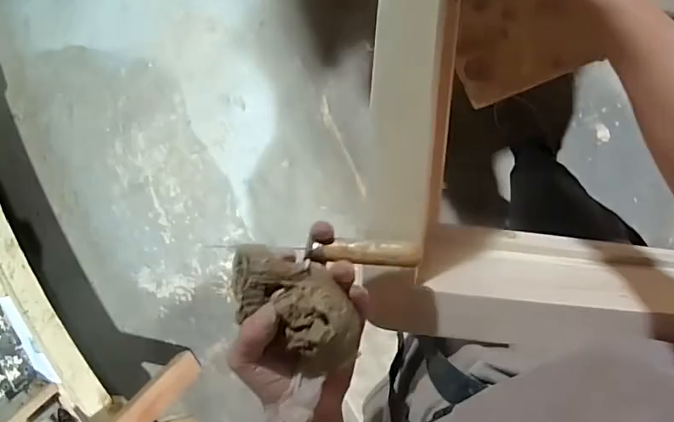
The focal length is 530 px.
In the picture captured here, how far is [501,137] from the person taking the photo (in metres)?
1.276

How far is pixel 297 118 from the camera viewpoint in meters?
1.419

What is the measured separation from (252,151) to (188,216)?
323 millimetres

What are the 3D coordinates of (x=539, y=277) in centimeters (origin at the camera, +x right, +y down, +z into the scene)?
(17.9, 5.9, 43.9)

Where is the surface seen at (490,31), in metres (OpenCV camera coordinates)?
(0.143, -0.176, 0.474)

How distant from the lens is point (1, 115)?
1751mm

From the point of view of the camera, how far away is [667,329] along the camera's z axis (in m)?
0.381

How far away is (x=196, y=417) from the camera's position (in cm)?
192.0

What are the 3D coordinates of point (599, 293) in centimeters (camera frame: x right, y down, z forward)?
(22.6, 7.2, 40.9)

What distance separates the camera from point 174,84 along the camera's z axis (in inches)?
59.49

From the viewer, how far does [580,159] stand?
1222 millimetres

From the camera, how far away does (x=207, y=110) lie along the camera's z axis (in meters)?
1.478

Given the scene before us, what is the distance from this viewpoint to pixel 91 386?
147.7 cm
